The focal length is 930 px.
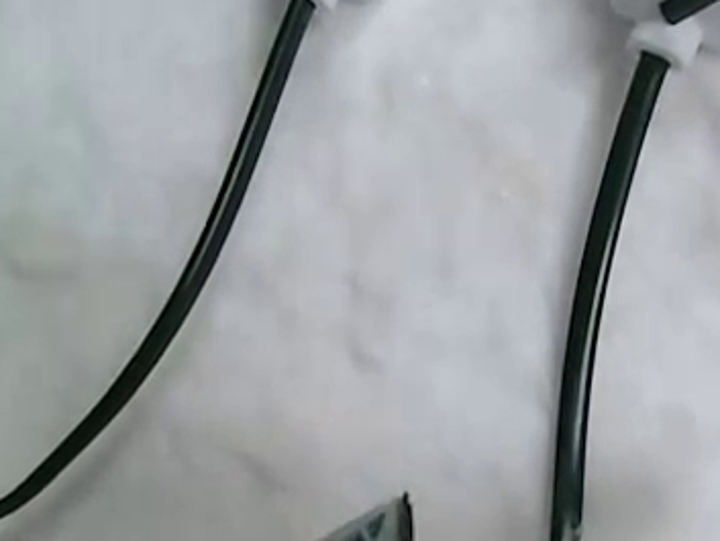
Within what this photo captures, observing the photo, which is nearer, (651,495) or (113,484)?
(651,495)

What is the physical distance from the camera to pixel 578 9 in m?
0.16

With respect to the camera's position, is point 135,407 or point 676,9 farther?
point 135,407

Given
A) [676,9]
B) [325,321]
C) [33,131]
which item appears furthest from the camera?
[33,131]

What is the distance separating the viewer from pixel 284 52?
0.16 metres

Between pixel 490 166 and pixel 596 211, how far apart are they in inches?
0.81

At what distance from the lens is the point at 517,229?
15.5 centimetres

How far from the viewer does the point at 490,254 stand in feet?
0.51

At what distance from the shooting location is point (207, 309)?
0.17 m

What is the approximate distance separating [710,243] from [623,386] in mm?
27

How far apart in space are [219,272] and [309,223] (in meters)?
0.02

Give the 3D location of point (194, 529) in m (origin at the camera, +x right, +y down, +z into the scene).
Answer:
(-0.029, 0.045, 0.162)

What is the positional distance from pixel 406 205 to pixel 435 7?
0.04 meters

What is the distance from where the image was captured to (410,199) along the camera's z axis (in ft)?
0.53

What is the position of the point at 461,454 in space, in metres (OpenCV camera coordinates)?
(0.017, 0.030, 0.151)

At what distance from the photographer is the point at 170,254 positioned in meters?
0.17

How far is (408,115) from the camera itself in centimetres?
16.3

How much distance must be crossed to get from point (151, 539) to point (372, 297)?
0.06m

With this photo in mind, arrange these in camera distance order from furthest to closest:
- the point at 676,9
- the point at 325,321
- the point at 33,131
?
the point at 33,131 → the point at 325,321 → the point at 676,9

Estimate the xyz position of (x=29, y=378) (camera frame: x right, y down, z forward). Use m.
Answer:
(-0.060, 0.020, 0.175)

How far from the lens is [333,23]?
170mm

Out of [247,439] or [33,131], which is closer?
[247,439]
